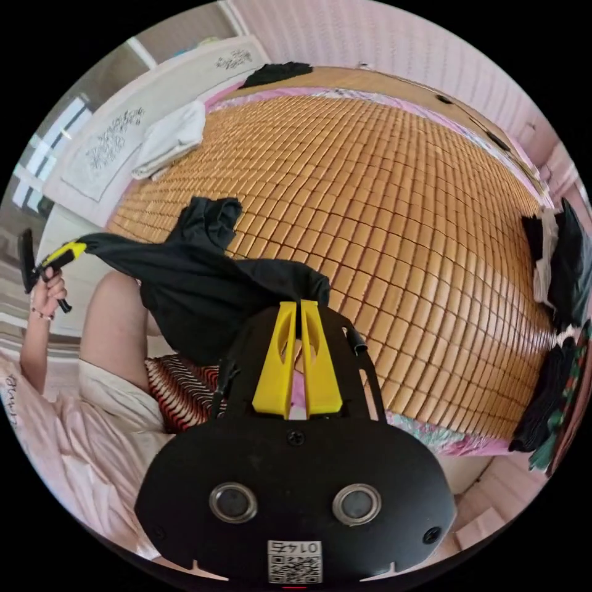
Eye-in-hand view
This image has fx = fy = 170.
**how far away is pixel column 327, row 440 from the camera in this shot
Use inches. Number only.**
1.7

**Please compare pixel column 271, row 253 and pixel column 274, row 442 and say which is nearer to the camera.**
pixel column 274, row 442

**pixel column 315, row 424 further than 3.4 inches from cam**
No

